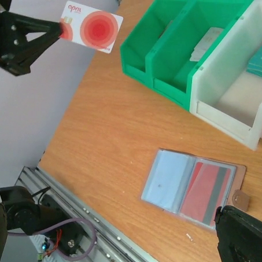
How far apart are the jaw tips and the red credit card at (206,191)? Answer in centimeters. Answer in JSON.
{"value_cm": 28.1}
In tool terms, how much left/right and up/down until the tool tip points at the red disc at (93,26)? Answer in centimeters. Answer in JSON. Count right and up as positive.
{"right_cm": -2.4, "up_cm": 7.4}
For the holder at (171,179), what's the left/right correction for the gripper? Answer in centimeters. Answer in JSON. Positive means right.
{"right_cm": 10.1}
Forward distance along the gripper's pointing direction, fingertips to the holder at (171,179)? Answer in centimeters. Answer in JSON.
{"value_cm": 23.8}
